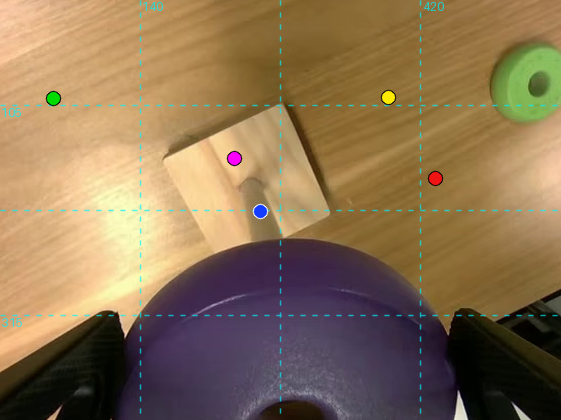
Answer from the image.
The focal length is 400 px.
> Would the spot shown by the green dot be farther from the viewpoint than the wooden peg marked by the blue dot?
yes
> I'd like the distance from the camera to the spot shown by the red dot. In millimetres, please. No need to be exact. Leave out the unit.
304
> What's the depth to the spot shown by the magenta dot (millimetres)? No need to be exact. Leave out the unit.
255
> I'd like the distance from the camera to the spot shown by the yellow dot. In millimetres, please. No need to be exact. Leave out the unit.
278
